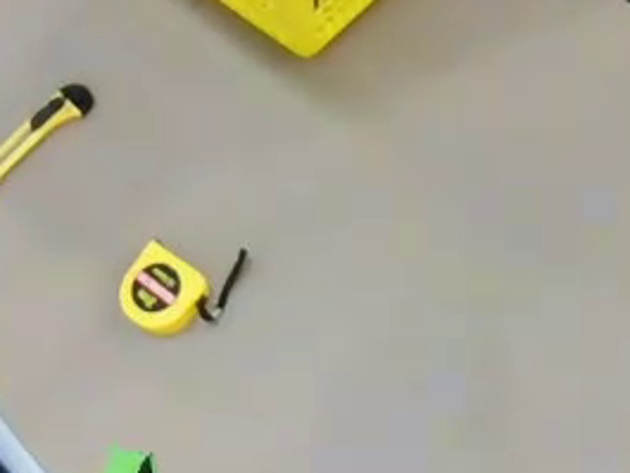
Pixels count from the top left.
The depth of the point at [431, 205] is 0.638 m.
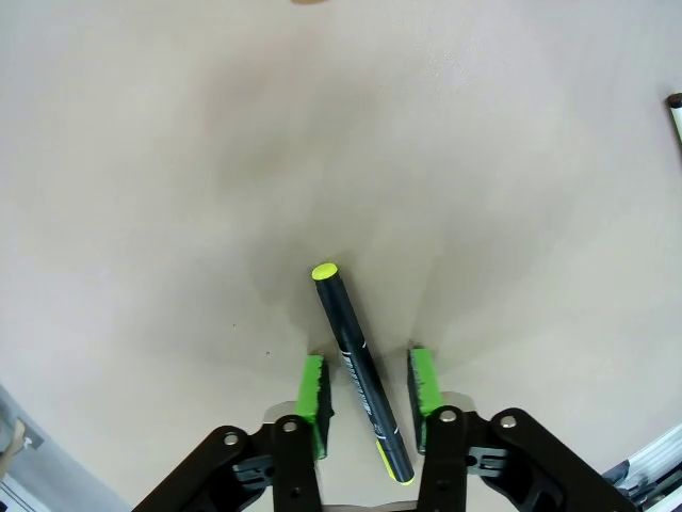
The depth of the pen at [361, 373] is 0.149 m.
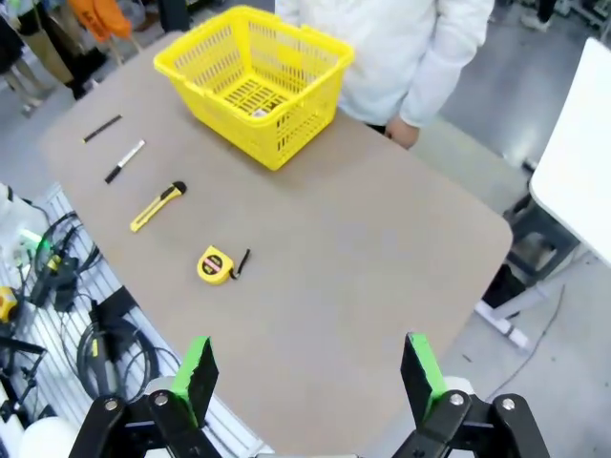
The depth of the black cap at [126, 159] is 0.735 m.
